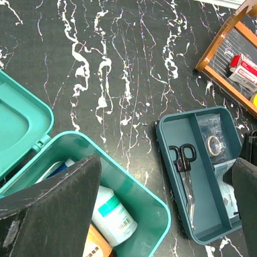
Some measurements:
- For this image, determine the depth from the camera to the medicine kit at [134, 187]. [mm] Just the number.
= 302
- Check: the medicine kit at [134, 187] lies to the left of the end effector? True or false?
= true
